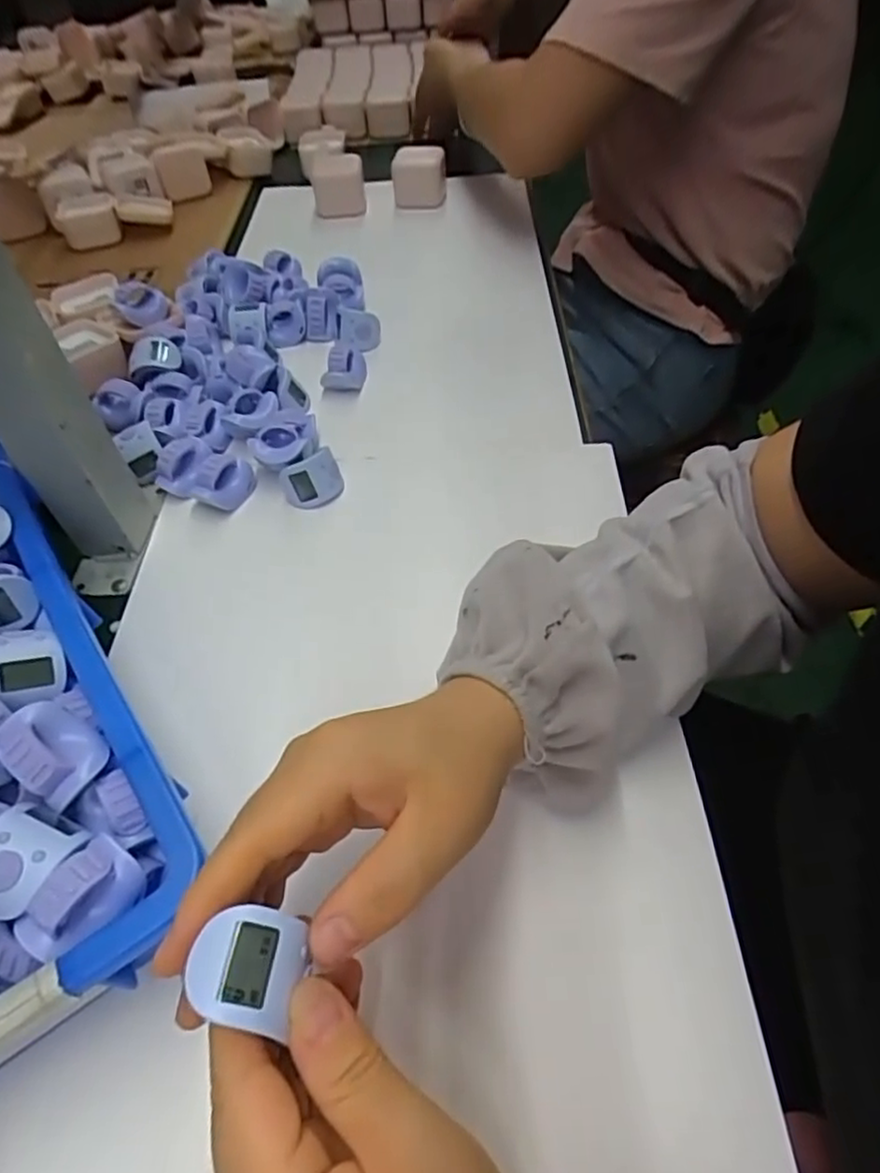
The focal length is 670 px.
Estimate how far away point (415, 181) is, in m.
0.734
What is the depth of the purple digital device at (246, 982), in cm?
19.5
